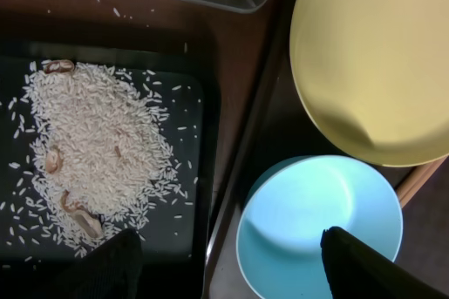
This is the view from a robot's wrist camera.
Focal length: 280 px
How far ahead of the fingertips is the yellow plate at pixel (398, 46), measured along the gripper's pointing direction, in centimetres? 15.9
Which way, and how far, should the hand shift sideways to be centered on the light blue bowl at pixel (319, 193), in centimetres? right: 7.5
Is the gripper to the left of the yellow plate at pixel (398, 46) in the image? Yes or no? yes
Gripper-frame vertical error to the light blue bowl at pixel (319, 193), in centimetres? down: 6.9
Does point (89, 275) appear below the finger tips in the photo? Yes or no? yes
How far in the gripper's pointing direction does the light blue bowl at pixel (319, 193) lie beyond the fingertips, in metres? 0.122
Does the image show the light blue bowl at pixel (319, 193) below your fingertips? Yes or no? no
